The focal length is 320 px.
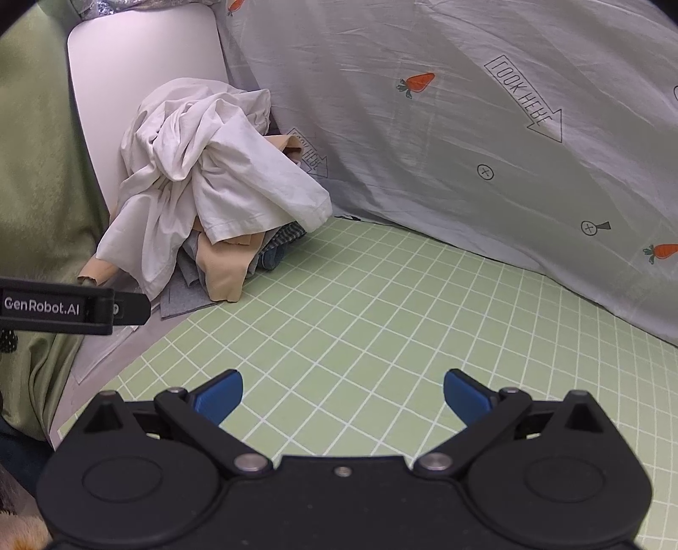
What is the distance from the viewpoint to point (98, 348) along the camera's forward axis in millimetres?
359

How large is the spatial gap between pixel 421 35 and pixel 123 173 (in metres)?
0.617

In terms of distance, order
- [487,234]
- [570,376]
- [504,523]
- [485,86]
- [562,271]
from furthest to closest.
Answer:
1. [487,234]
2. [562,271]
3. [485,86]
4. [570,376]
5. [504,523]

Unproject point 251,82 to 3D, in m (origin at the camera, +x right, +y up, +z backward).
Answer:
(-0.225, 0.516, -0.617)

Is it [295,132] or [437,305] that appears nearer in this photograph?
[437,305]

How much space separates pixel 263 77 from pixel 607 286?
83.4cm

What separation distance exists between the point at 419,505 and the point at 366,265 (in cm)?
47.3

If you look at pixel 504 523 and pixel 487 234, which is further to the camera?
pixel 487 234

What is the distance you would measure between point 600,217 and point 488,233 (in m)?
0.210

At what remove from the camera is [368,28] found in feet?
1.305

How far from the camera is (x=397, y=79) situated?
437 millimetres

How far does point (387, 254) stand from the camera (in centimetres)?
53.8

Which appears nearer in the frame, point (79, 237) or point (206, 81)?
point (79, 237)

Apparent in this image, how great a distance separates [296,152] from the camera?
548 millimetres

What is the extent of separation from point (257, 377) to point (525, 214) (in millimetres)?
471

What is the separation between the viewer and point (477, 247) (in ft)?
1.744

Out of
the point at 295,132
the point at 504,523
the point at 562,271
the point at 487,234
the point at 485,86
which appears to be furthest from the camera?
the point at 295,132

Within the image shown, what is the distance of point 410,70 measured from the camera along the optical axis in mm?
413

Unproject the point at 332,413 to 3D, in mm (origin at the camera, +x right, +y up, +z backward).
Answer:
(-12, -120, -299)

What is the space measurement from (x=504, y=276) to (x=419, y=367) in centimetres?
25.6

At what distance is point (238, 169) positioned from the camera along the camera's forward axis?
40.5 cm

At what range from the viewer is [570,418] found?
0.215 ft

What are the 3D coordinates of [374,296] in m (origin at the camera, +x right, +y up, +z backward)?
(0.043, -0.004, -0.446)
